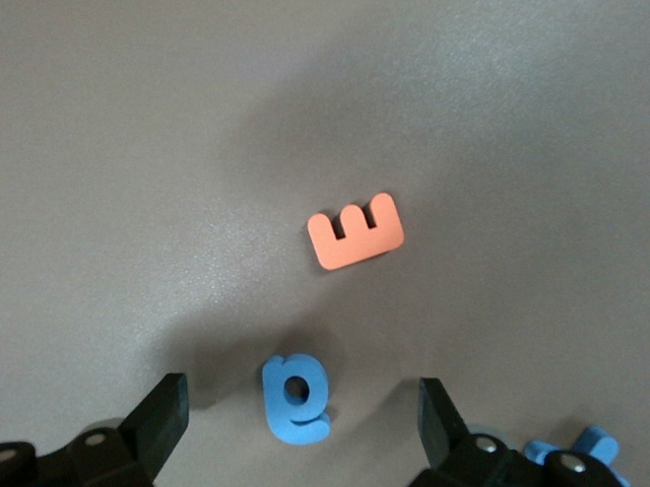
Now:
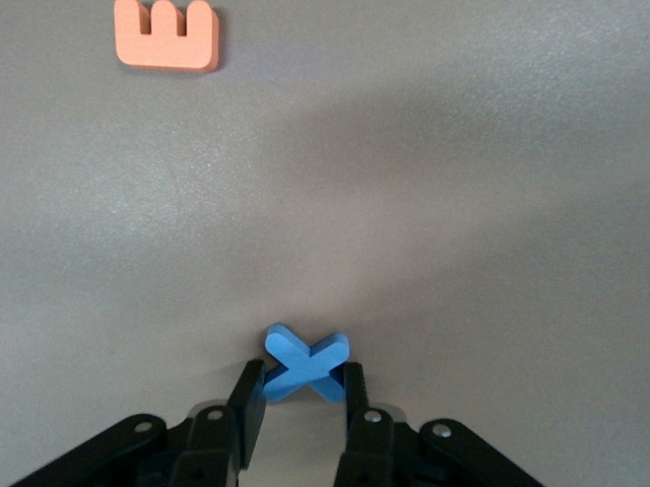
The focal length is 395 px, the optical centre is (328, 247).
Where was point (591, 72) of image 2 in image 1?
out of view
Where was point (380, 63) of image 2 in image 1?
[537, 179]
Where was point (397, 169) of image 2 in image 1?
[586, 259]
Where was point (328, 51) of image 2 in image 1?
[490, 187]
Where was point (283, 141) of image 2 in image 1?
[479, 275]
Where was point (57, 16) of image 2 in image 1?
[250, 252]
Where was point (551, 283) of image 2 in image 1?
out of view
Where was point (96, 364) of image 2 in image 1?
out of view
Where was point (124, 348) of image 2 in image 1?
out of view
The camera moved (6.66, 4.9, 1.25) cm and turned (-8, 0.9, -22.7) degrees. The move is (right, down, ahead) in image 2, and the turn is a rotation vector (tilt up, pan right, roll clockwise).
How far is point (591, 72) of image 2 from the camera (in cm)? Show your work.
In image 1: out of view, so can't triangulate
Estimated depth ~ 13.1 cm
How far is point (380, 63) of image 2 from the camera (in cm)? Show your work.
In image 1: (537, 179)
Lens distortion: small
Corrected for the turn = (537, 179) rotated by (8, -0.9, 22.7) degrees = (554, 210)
Shift in x = 554 - 380 = 174 px
Pixels from centre = 554 - 328 = 226 px
Depth = (focal length * move right - pixels from centre * move ahead) / shift = (395 * 6.66 - 226 * 1.25) / 174 = (2630.7 - 282.5) / 174 = 2348.2 / 174 = 13.5 cm
